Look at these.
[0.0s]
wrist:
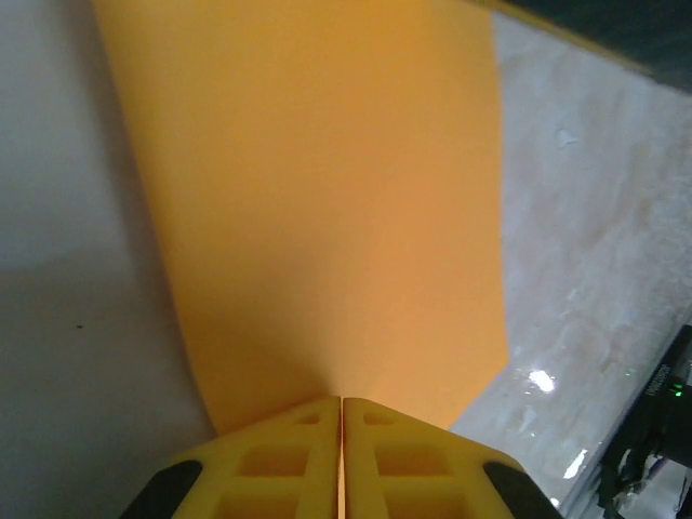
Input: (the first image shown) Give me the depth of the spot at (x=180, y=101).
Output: Somewhere near 6.3 cm.
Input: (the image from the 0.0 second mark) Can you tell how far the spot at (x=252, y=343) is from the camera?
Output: Roughly 8.1 cm.
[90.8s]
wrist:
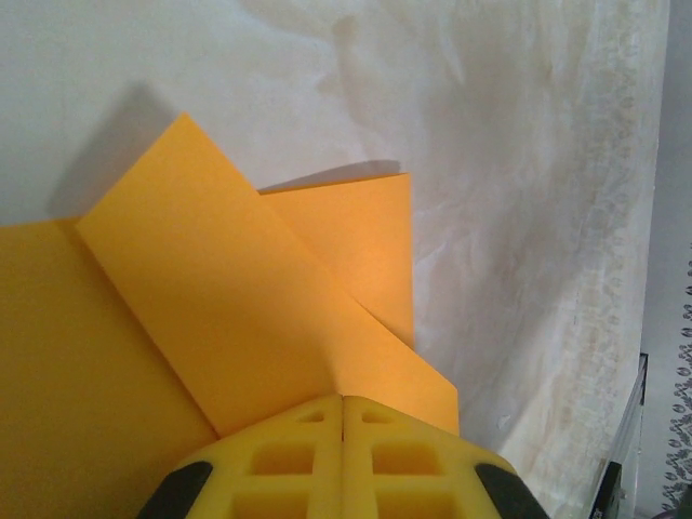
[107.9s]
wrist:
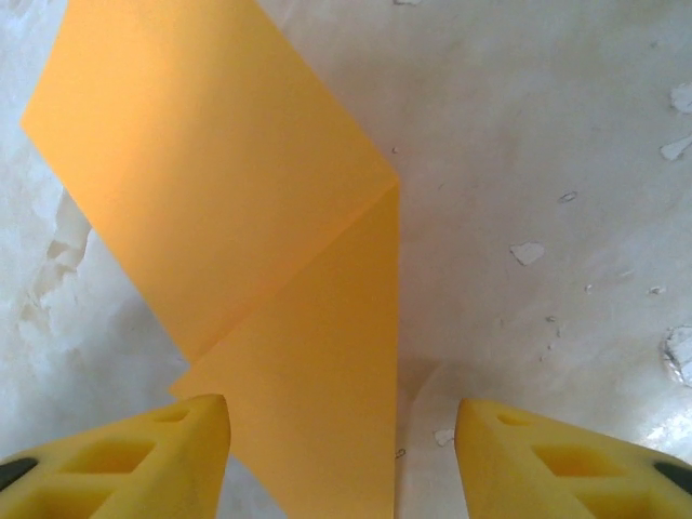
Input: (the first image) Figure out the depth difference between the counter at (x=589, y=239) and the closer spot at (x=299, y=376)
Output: Something like 9.4 cm.
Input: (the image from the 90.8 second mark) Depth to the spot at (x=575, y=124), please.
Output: About 22.0 cm from the camera.
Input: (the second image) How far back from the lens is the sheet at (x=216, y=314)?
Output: Maybe 7.1 cm.
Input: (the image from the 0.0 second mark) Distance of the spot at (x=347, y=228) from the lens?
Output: I'd say 9.0 cm.
